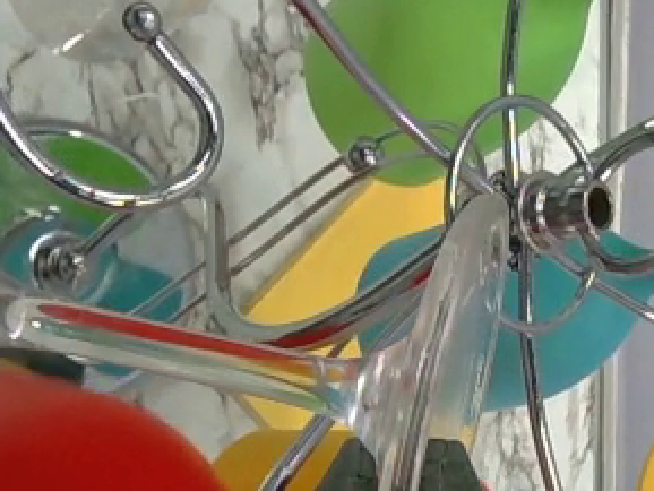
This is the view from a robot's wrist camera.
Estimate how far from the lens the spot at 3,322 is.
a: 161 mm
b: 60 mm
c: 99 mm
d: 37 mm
a

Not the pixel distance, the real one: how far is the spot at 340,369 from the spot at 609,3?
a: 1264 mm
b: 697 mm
b

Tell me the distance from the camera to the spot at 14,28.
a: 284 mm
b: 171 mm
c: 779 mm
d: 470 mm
d

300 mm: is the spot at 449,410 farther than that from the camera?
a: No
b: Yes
a

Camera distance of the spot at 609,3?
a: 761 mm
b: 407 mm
a

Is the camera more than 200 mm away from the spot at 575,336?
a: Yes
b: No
a

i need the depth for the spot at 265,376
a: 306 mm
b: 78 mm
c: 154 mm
c

